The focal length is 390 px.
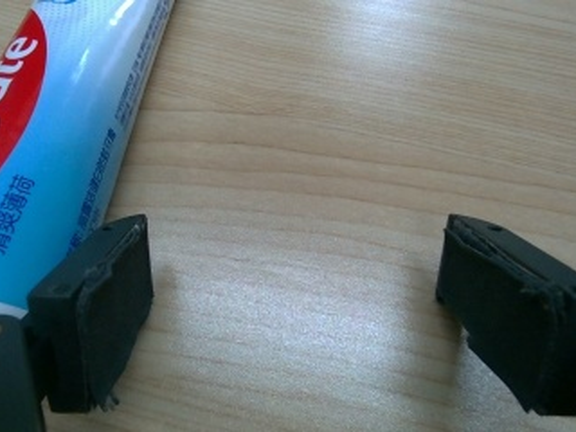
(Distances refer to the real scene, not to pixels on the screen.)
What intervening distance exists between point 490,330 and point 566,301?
1.8 cm

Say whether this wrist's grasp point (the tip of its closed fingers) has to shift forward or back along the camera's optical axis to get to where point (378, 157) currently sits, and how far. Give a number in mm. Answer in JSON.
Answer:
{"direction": "forward", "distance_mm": 19}

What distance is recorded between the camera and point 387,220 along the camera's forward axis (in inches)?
4.78

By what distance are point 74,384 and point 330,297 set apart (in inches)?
2.66

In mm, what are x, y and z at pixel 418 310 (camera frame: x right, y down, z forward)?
(35, 26, 109)

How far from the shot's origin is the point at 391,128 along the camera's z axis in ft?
0.453

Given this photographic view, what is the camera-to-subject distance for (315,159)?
0.130 metres

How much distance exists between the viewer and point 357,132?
5.37 inches

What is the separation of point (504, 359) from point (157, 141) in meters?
0.113

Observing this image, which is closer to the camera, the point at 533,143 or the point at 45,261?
the point at 45,261

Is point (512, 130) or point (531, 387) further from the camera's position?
point (512, 130)

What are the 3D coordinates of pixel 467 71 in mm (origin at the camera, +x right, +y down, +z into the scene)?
(68, -55, 154)

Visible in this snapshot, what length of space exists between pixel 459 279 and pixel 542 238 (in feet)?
0.174

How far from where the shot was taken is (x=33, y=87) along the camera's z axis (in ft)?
0.309

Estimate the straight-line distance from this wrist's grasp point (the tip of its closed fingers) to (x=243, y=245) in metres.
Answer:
0.014

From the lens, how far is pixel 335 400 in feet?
0.319

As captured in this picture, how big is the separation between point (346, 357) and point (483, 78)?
11.7 centimetres

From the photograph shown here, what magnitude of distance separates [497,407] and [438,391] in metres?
0.014

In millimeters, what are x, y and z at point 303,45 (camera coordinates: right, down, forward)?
(6, -67, 155)

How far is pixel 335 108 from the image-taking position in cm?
14.1

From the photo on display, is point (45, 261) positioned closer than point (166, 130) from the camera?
Yes

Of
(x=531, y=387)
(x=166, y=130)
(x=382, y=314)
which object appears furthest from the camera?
(x=166, y=130)

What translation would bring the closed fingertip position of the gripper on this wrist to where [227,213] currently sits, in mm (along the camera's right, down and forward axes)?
(-19, -7, 6)

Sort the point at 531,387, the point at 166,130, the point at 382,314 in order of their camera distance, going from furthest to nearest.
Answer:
the point at 166,130
the point at 382,314
the point at 531,387

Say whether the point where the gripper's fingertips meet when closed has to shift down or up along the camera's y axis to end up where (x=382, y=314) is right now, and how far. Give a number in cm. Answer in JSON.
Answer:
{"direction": "down", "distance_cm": 2.0}

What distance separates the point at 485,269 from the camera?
0.256 feet

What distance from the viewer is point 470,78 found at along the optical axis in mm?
152
